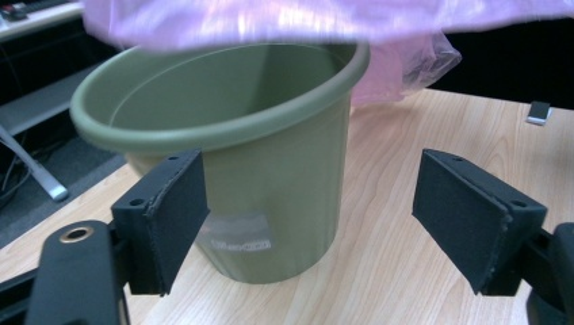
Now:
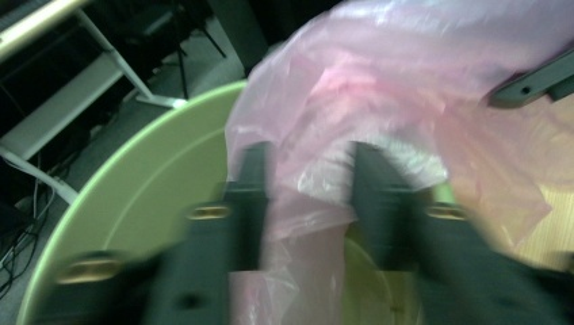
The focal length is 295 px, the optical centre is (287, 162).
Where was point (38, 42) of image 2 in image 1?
[57, 33]
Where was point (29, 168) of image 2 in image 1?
[11, 143]
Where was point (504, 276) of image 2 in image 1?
on the gripper
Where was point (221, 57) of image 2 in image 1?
hidden
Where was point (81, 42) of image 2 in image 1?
[96, 41]
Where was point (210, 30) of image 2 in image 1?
hidden
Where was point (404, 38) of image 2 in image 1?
out of view
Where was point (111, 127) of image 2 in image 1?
hidden
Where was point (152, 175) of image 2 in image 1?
[171, 64]
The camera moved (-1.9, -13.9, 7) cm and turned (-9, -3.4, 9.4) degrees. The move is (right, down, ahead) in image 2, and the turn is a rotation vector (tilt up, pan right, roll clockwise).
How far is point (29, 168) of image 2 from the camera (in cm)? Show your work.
In image 1: (11, 143)
Lens distortion: small
Corrected for the turn = (11, 143) rotated by (9, 3.4, -9.4) degrees = (36, 141)
Shift in y = 141 - 168 = -27 px
Pixels from centre = 141 - 162 = -21 px
Depth = (focal length * move down - pixels from centre * move ahead) / shift = (295 * (-13.9) - (-21) * 7) / (-27) = (-4100.5 - (-147)) / (-27) = -3953.5 / (-27) = 146.4 cm
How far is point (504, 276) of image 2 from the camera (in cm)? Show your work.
In image 1: it moves with the camera, so can't triangulate
Depth: about 5.3 cm
